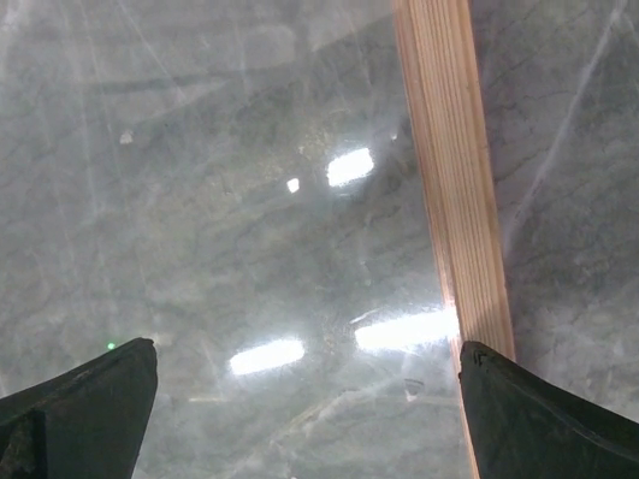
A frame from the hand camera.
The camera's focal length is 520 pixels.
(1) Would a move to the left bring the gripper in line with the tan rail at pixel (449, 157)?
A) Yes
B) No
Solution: B)
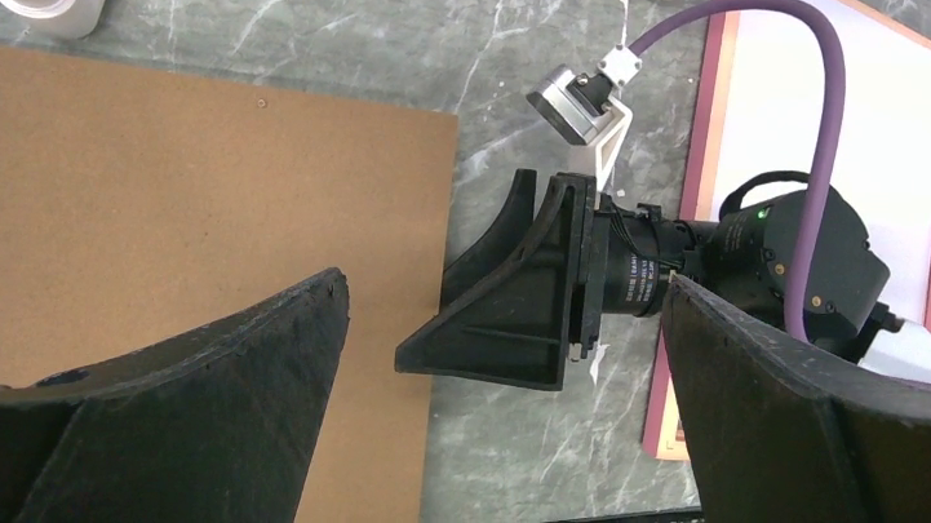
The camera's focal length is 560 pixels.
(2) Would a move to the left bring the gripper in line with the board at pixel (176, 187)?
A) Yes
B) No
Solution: A)
